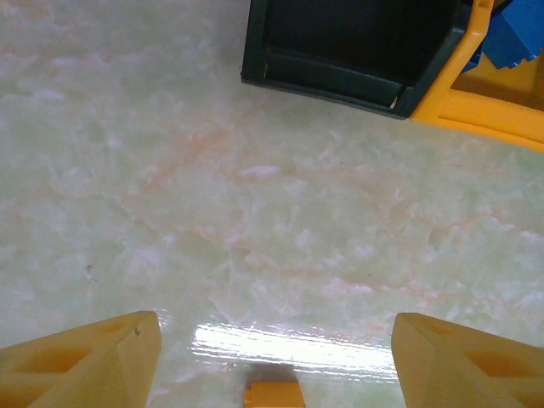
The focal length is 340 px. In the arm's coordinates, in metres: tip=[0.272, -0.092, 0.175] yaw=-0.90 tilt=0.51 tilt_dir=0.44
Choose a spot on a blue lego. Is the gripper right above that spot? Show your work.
Blue lego: pixel (514, 40)
Going straight down, the gripper lands at: (250, 239)
Offset right in the image ~ 0.186 m
Offset up in the image ~ 0.146 m
Image right, in the arm's axes = (cos(yaw), sin(yaw)) = (cos(-0.90), sin(-0.90)) = (0.622, -0.783)
Image up, in the arm's axes = (-sin(yaw), cos(yaw)) = (0.783, 0.622)
Move = offset right * image right + offset up * image up = 0.186 * (0.622, -0.783) + 0.146 * (0.783, 0.622) = (0.230, -0.055) m
Goal = tip + move = (0.272, -0.092) + (0.230, -0.055) = (0.502, -0.147) m
Length of the move = sqrt(0.230**2 + (-0.055)**2) = 0.236 m
Lined up (within 0.02 m)? 0.236 >= 0.02, so no
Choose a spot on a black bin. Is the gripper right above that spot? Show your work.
Black bin: pixel (372, 55)
Going straight down, the gripper lands at: (250, 239)
Offset right in the image ~ 0.093 m
Offset up in the image ~ 0.142 m
Image right, in the arm's axes = (cos(yaw), sin(yaw)) = (cos(-0.90), sin(-0.90)) = (0.622, -0.783)
Image up, in the arm's axes = (-sin(yaw), cos(yaw)) = (0.783, 0.622)
Move = offset right * image right + offset up * image up = 0.093 * (0.622, -0.783) + 0.142 * (0.783, 0.622) = (0.169, 0.016) m
Goal = tip + move = (0.272, -0.092) + (0.169, 0.016) = (0.441, -0.076) m
Length of the move = sqrt(0.169**2 + 0.016**2) = 0.170 m
Lined up (within 0.02 m)? 0.170 >= 0.02, so no
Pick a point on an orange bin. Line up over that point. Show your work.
Orange bin: pixel (488, 101)
Going straight down, the gripper lands at: (250, 239)
Offset right in the image ~ 0.155 m
Offset up in the image ~ 0.098 m
Image right, in the arm's axes = (cos(yaw), sin(yaw)) = (cos(-0.90), sin(-0.90)) = (0.622, -0.783)
Image up, in the arm's axes = (-sin(yaw), cos(yaw)) = (0.783, 0.622)
Move = offset right * image right + offset up * image up = 0.155 * (0.622, -0.783) + 0.098 * (0.783, 0.622) = (0.173, -0.060) m
Goal = tip + move = (0.272, -0.092) + (0.173, -0.060) = (0.445, -0.152) m
Length of the move = sqrt(0.173**2 + (-0.060)**2) = 0.183 m
Lined up before moving (within 0.02 m)? 0.183 >= 0.02, so no
